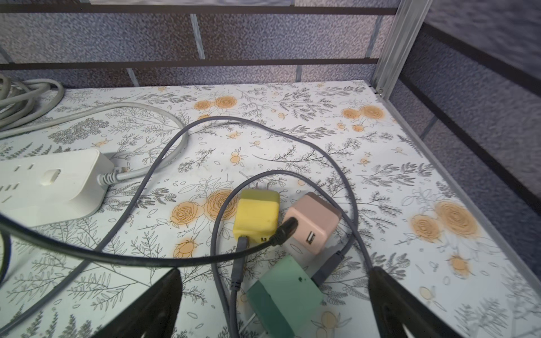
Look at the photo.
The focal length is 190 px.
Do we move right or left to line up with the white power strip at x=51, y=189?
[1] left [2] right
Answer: 1
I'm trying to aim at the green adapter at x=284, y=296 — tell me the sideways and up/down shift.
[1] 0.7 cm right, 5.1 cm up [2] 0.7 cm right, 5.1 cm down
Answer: 2
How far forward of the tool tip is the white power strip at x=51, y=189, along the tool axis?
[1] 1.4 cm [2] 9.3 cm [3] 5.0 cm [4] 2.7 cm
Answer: 2
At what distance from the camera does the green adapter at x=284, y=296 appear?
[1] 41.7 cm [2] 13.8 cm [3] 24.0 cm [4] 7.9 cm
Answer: 2
